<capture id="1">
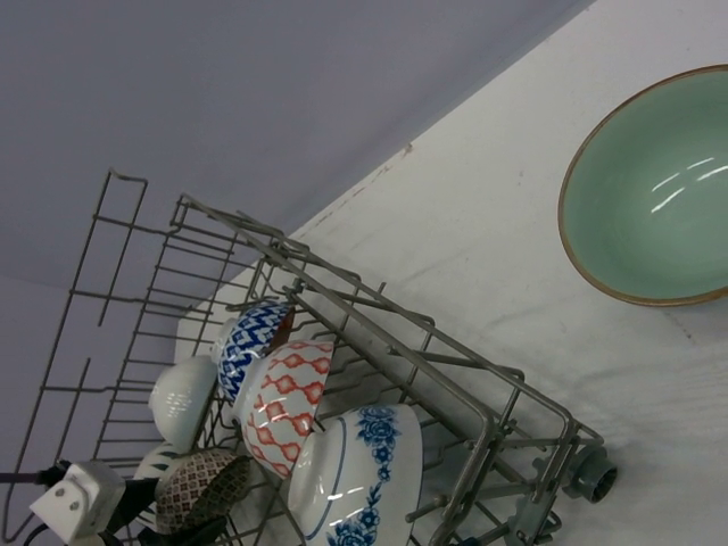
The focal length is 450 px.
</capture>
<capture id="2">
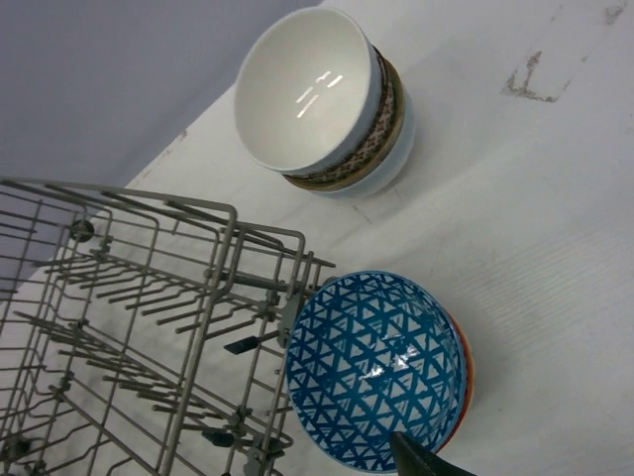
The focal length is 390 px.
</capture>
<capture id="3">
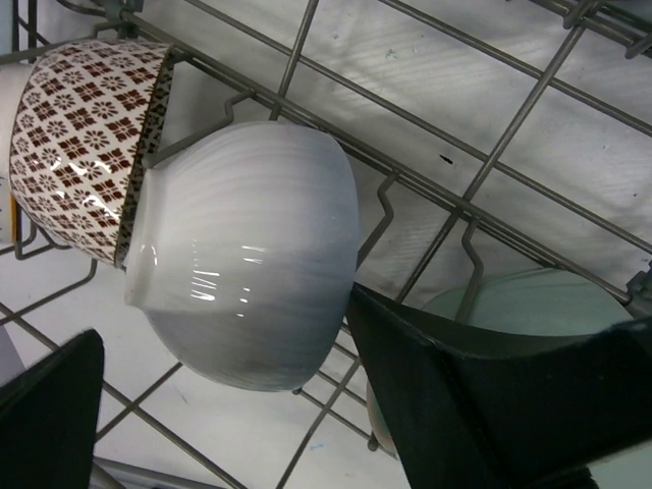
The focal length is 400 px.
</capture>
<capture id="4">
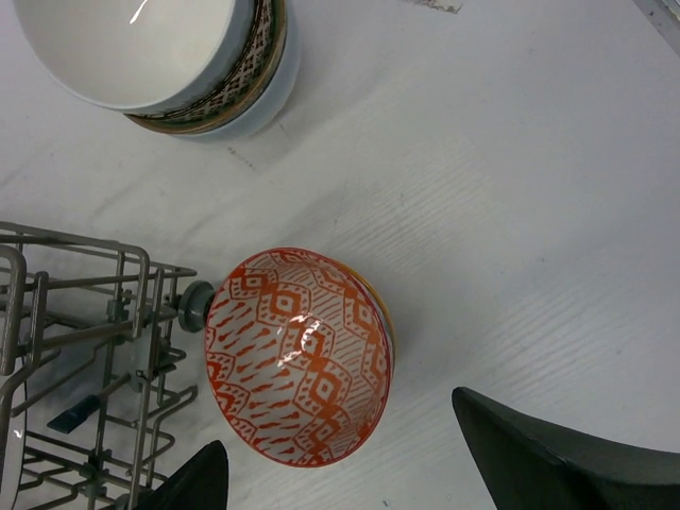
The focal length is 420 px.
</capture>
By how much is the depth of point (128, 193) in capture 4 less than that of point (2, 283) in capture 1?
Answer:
344 mm
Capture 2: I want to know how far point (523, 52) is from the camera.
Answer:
269 mm
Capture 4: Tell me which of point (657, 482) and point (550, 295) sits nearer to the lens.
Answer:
point (657, 482)
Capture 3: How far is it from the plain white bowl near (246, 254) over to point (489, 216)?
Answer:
130 mm
